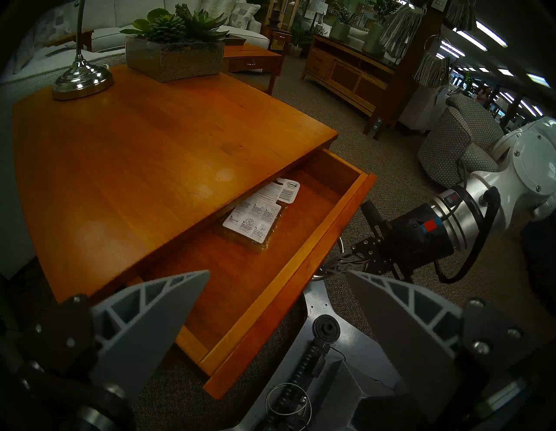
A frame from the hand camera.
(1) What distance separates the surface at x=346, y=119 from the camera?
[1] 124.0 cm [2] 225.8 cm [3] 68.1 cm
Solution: [2] 225.8 cm
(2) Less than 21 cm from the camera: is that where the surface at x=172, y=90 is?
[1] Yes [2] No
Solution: [2] No
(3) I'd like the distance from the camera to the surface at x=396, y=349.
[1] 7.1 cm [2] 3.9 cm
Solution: [1] 7.1 cm
